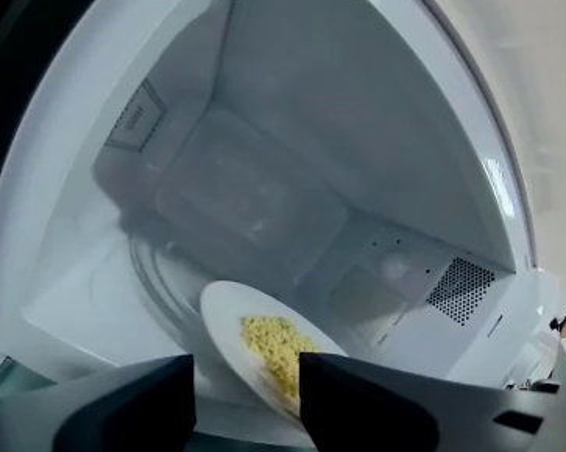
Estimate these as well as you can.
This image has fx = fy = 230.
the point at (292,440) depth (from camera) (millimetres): 124
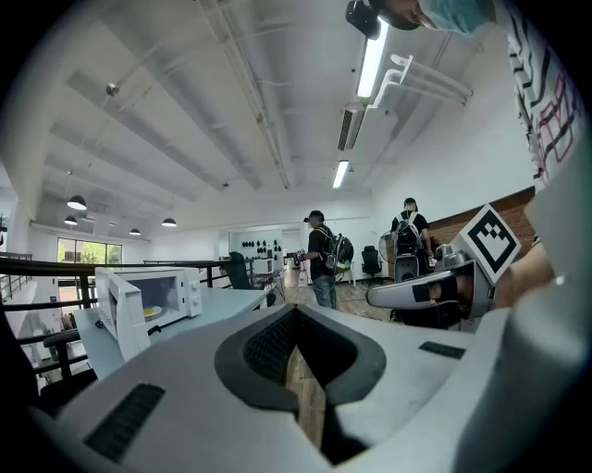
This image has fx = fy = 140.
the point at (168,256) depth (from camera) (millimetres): 4807
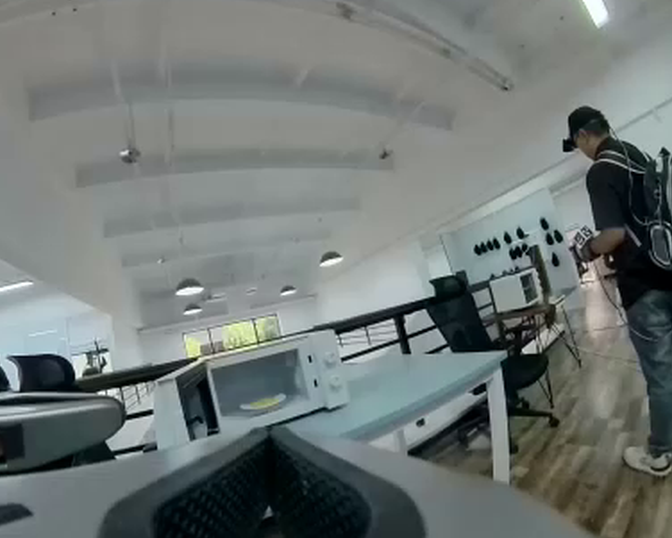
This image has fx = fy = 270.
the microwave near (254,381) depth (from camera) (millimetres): 964
